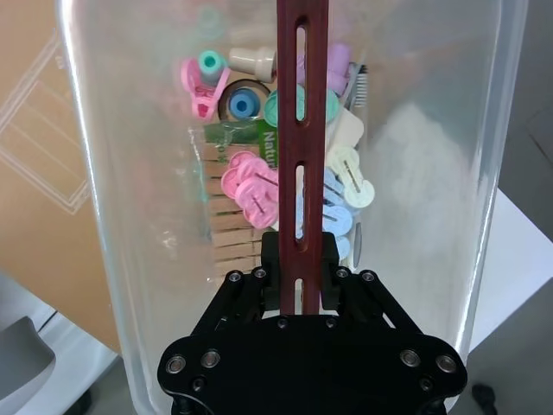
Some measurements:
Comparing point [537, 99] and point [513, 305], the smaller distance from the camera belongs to point [513, 305].
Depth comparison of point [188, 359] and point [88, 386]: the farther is point [88, 386].
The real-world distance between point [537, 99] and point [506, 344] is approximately 75.7 centimeters.
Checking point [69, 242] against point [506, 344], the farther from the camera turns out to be point [506, 344].
